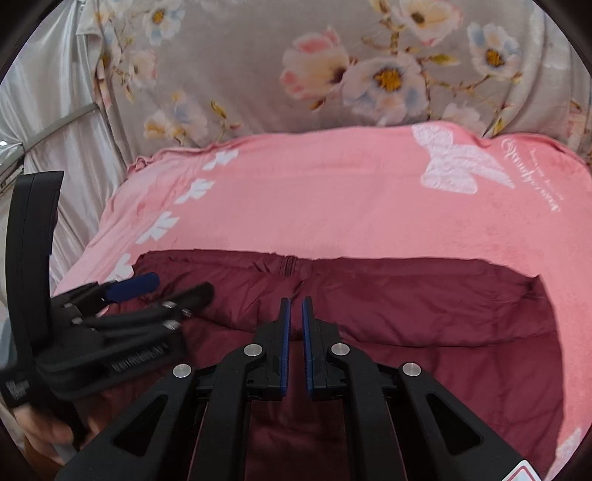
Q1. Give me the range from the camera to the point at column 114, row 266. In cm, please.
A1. 38.3 cm

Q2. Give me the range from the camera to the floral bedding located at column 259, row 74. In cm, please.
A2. 44.6 cm

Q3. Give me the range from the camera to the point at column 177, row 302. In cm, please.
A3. 12.4 cm

